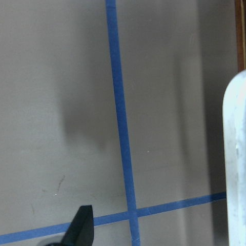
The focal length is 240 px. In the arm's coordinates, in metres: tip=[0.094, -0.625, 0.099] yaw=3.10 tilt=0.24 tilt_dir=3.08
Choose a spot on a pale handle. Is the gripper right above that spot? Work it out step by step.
Pale handle: at (236, 153)
Spot straight below the gripper: (134, 166)
Gap right in the image ~ 0.033 m
Gap up in the image ~ 0.043 m
Image right, in the arm's axes = (cos(yaw), sin(yaw)) = (cos(3.10), sin(3.10)) = (-0.999, 0.042)
Image up, in the arm's axes = (-sin(yaw), cos(yaw)) = (-0.042, -0.999)
Move = gap right * image right + gap up * image up = 0.033 * (-0.999, 0.042) + 0.043 * (-0.042, -0.999) = (-0.035, -0.042) m
Goal = tip + move = (0.094, -0.625) + (-0.035, -0.042) = (0.059, -0.667) m
Distance to move = sqrt((-0.035)**2 + (-0.042)**2) = 0.055 m
Lined up (within 0.02 m)? 0.055 >= 0.02, so no
